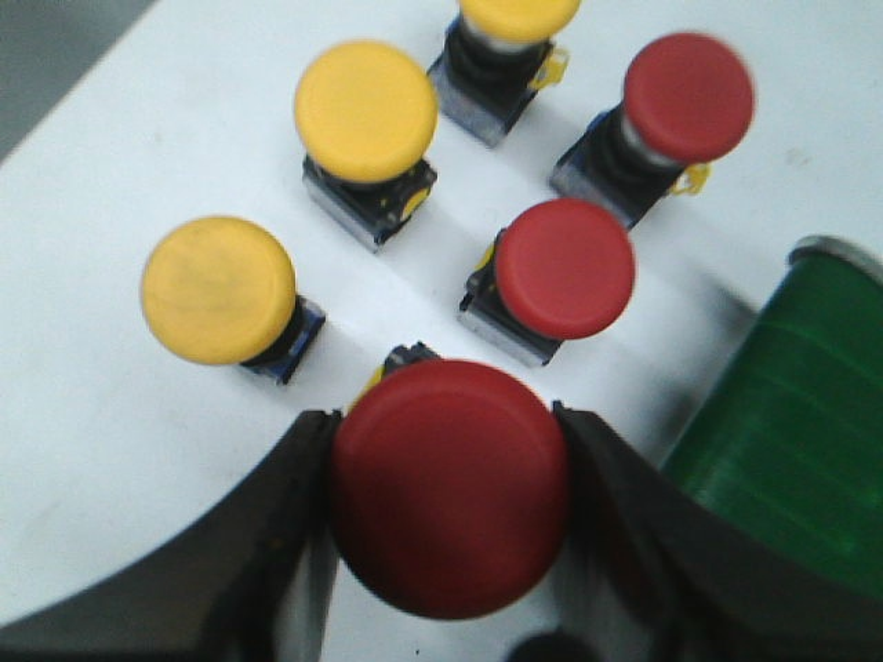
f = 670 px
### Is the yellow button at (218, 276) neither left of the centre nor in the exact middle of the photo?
No.

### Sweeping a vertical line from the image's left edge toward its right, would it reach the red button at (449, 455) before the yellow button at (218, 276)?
No.

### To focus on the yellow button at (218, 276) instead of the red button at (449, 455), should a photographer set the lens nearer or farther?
Farther.

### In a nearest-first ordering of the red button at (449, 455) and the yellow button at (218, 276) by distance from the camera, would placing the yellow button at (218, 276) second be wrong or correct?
Correct.

